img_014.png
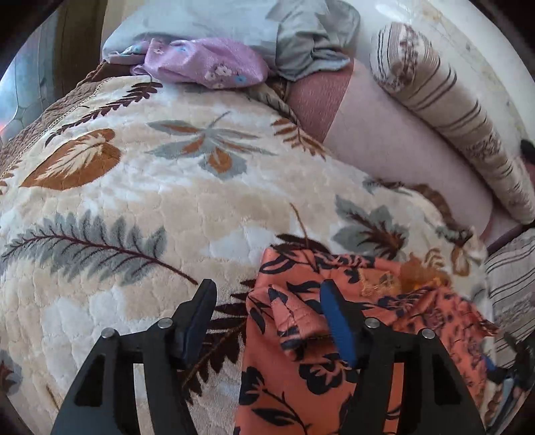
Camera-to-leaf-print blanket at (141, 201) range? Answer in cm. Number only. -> 16.1
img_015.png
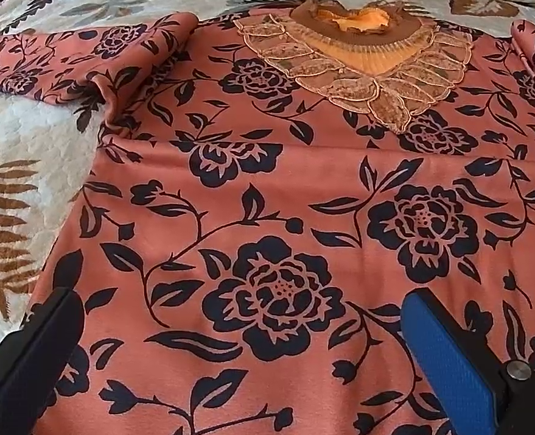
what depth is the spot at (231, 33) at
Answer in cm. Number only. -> 37.9
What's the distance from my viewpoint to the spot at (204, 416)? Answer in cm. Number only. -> 16.5
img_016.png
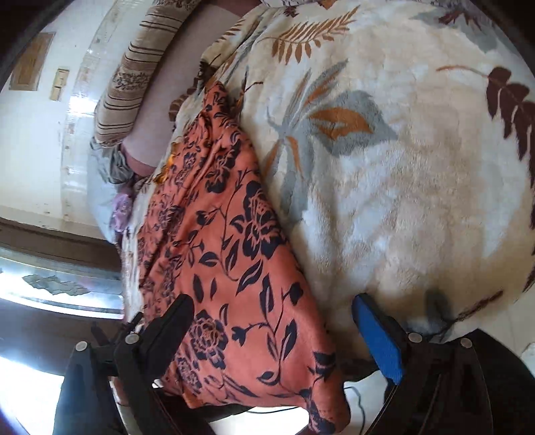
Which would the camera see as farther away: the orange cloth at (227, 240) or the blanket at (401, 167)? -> orange cloth
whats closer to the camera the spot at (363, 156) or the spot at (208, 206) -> spot at (363, 156)
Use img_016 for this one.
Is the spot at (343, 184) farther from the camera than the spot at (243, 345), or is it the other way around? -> spot at (243, 345)
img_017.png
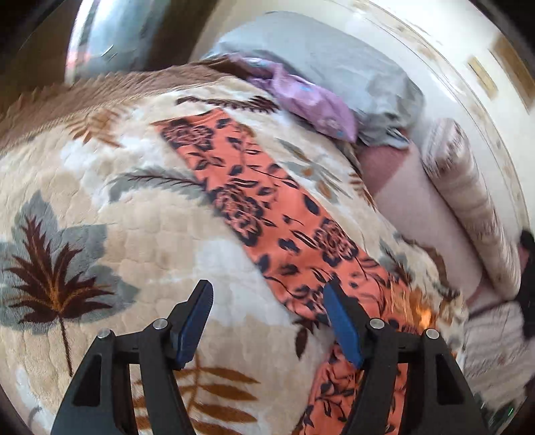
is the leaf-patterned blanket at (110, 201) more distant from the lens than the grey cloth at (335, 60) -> nope
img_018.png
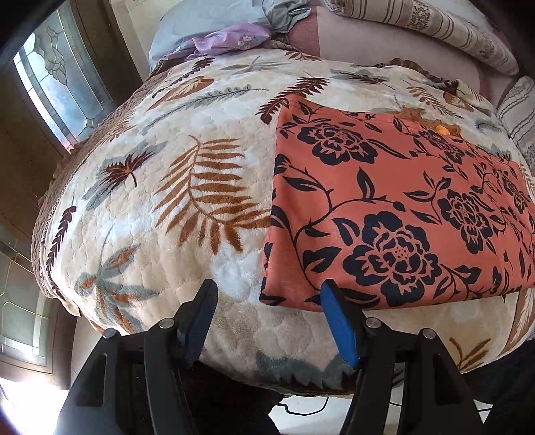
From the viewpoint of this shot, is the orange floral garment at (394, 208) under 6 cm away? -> nope
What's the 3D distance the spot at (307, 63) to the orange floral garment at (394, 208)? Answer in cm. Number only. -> 48.0
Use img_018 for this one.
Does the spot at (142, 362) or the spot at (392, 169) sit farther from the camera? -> spot at (392, 169)
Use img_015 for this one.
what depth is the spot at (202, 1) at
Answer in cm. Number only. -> 46.0
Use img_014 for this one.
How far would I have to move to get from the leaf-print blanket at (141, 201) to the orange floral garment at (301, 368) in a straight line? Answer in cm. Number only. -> 18.7
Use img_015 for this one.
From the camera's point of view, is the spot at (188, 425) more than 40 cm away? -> nope
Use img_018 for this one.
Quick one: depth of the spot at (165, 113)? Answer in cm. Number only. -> 31.9
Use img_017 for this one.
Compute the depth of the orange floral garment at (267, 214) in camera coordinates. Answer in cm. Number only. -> 22.7
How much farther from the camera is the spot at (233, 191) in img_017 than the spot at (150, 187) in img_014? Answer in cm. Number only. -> 4.2
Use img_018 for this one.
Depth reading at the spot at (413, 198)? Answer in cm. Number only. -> 14.0
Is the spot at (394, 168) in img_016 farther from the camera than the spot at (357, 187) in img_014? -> nope
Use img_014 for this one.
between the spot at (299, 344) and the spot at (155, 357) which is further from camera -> spot at (299, 344)
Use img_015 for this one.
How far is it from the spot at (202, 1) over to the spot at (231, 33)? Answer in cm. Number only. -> 13.9
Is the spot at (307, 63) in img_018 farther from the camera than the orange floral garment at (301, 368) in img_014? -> yep
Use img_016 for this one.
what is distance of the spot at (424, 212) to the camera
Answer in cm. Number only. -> 7.9
